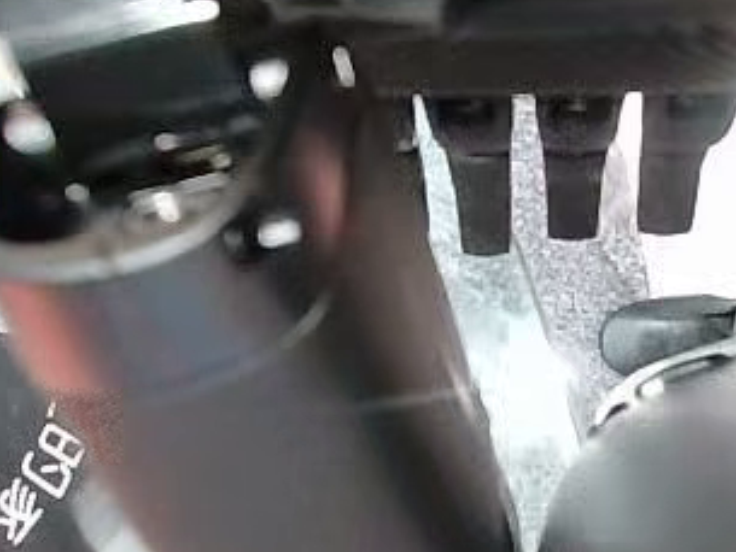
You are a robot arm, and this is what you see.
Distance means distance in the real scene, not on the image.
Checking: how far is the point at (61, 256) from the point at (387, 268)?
0.02 m
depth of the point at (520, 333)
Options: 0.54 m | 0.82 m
0.54 m
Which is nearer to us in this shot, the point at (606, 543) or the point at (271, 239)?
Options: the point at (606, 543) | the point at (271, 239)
the point at (271, 239)
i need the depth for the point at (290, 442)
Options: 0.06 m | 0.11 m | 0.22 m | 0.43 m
0.06 m
